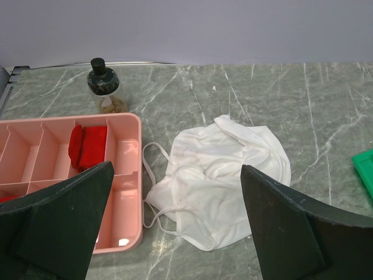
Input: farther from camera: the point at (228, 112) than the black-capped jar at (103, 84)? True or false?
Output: true
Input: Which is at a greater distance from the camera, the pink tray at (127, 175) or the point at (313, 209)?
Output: pink tray at (127, 175)
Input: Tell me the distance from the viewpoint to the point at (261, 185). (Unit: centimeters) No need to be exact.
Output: 11
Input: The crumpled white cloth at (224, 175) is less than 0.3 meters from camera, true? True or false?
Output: false
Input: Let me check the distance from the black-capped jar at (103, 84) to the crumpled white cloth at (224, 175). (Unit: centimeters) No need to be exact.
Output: 29
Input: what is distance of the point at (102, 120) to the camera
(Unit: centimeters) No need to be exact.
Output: 43
